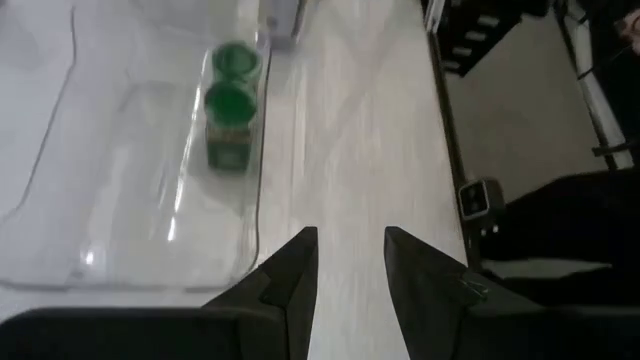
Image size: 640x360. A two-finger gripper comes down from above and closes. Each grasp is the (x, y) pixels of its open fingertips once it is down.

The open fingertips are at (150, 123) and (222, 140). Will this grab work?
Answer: No

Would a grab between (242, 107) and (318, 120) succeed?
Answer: No

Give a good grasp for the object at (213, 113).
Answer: [[200, 94], [267, 104]]

